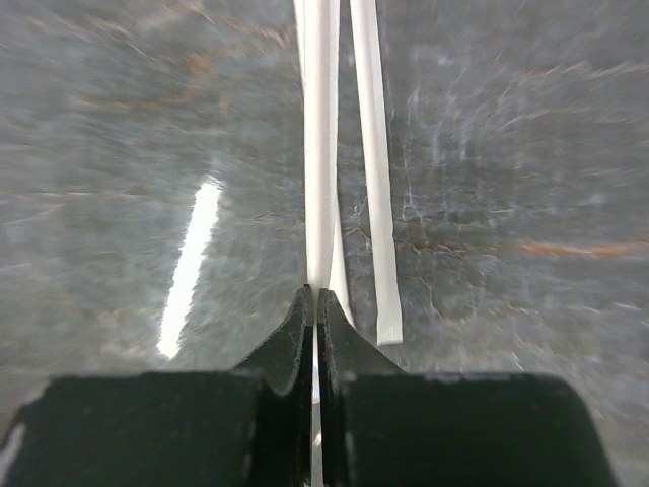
Query: Give the depth of the spot at (631,250) relative to the camera. Answer in cm.
Result: Approx. 19.3 cm.
Query: Where along the depth axis is the spot at (399,277), counting from the camera (cm)?
Result: Approx. 20.6 cm.
Query: How far back from the lens is the spot at (368,59) (cm)?
Result: Approx. 18.9 cm.
Query: please estimate depth for the spot at (289,112)
Answer in cm.
Result: Approx. 19.8 cm.
Query: i need the depth for the spot at (619,278)
Answer in cm.
Result: Approx. 19.5 cm.
Query: Depth of the spot at (286,71) from the viewer (cm)?
Result: Approx. 19.4 cm.
Query: Along the viewing direction, how far away is the spot at (624,355) (cm)?
Result: Approx. 20.1 cm.
